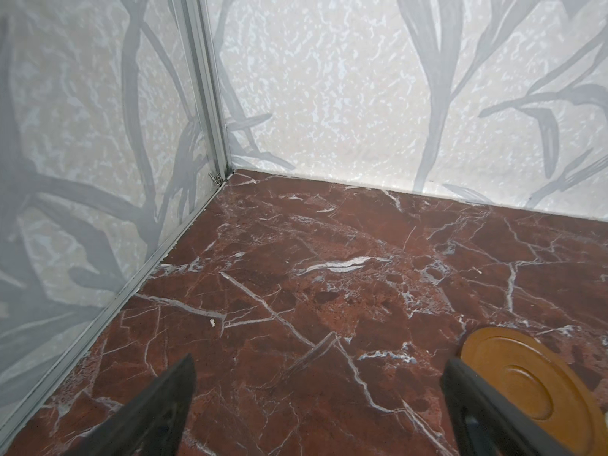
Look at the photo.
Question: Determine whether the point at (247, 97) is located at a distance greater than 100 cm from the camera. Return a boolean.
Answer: False

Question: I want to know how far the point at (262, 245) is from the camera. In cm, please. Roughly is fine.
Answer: About 35 cm from the camera.

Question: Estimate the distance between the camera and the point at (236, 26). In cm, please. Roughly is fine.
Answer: About 40 cm from the camera.

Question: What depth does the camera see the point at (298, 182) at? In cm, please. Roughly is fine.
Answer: It's about 47 cm away.

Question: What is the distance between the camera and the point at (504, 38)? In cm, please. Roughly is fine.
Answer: I'd estimate 34 cm.

